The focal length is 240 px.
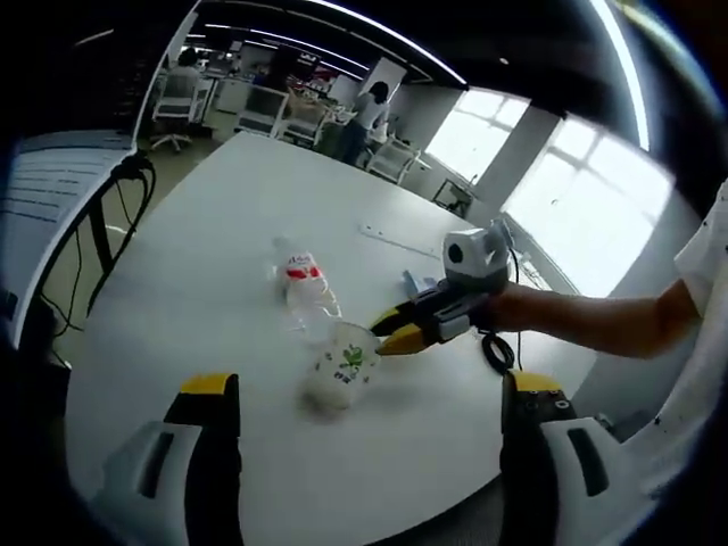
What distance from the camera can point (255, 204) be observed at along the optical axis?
44.5 centimetres

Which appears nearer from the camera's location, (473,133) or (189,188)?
(189,188)

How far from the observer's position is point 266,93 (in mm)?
1763

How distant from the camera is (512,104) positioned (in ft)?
8.379

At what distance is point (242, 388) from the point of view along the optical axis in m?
0.196

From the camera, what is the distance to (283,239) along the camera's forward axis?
13.43 inches

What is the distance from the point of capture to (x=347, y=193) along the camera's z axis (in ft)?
2.396

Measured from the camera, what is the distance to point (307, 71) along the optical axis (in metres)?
2.225

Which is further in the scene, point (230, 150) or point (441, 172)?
point (441, 172)

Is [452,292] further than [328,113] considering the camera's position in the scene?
No

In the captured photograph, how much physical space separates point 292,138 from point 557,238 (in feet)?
10.836

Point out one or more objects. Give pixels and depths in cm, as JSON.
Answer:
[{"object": "white table", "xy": [204, 273], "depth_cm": 26.8}, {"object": "plastic bottle", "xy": [299, 288], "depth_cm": 28.2}, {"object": "blue-and-white packet", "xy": [414, 281], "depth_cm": 46.5}, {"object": "paper cup", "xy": [339, 370], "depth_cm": 21.4}]

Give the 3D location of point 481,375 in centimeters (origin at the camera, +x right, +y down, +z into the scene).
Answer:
(21.1, 20.1, 38.9)

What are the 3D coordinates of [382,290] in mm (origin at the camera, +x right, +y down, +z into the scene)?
(22, 38, 442)

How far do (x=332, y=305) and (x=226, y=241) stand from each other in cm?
20.8

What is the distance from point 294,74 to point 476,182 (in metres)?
2.934

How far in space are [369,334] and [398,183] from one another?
3.019 meters

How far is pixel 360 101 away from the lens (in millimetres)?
2395
